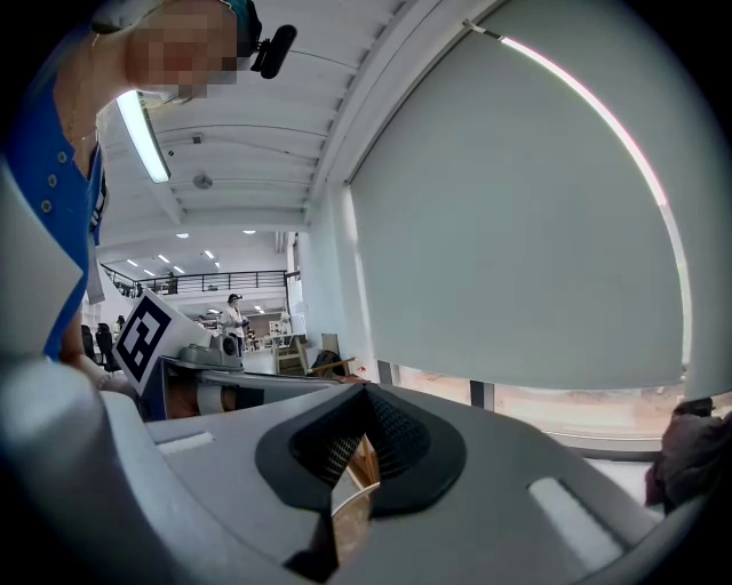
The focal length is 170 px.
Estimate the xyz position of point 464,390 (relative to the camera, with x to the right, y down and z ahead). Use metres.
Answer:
(0.617, 0.573, 0.905)

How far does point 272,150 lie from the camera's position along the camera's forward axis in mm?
1391

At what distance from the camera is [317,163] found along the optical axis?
5.612 ft

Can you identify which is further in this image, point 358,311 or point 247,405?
point 358,311

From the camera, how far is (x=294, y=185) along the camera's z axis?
6.608ft

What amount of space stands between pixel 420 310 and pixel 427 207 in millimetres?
576

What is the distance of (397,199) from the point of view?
1.048m

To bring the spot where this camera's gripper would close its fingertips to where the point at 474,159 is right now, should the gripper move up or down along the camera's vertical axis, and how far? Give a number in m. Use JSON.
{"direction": "up", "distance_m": 0.661}

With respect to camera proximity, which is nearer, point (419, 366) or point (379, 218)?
point (419, 366)

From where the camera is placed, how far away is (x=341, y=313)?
156.7 cm

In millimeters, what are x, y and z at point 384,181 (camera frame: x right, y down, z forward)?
(150, -866, 1143)

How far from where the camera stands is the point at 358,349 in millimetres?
1494

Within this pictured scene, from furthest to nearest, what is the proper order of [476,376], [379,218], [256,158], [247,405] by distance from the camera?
[256,158] → [379,218] → [476,376] → [247,405]

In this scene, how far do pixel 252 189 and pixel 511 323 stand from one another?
2.896m

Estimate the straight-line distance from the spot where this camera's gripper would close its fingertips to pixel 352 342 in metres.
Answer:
1.425

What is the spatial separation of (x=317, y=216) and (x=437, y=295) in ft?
6.186

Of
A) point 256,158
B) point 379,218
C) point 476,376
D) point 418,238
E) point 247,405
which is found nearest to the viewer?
point 247,405

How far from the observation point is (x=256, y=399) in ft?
0.313

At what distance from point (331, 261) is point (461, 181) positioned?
1331mm

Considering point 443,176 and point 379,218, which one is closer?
point 443,176

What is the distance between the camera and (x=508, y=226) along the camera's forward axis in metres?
0.512

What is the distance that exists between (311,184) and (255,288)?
279.4 cm

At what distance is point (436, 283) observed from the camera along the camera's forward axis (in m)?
0.853

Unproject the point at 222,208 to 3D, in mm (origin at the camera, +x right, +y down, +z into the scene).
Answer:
(-2124, -1331, 1989)

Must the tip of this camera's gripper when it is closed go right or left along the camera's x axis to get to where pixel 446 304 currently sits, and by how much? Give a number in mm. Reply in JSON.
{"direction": "right", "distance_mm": 410}

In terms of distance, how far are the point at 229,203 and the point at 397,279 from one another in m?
2.646

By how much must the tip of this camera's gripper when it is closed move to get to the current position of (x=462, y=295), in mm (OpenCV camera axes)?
(449, -62, 614)
